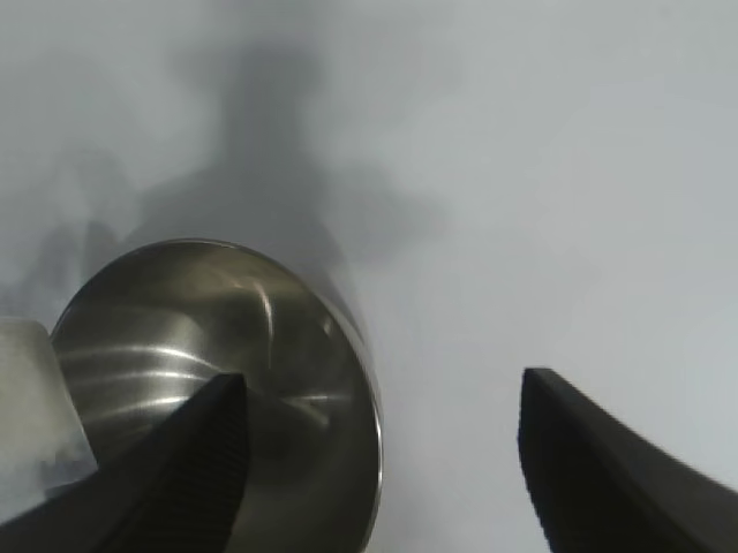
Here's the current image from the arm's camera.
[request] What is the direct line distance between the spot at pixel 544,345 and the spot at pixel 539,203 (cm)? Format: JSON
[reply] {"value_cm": 8.5}
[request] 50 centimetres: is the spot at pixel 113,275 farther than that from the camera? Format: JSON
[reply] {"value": false}
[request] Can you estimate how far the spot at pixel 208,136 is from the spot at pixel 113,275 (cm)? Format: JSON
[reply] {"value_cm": 13.0}
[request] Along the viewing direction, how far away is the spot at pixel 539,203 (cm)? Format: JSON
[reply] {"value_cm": 35.7}
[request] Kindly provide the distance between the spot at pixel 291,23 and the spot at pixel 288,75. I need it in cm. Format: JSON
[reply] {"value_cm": 3.6}
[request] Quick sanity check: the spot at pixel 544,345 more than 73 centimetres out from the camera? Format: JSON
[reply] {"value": false}
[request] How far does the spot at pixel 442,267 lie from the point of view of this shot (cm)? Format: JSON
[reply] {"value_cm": 37.0}
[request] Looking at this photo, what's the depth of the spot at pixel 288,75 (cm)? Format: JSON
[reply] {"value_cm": 40.3}
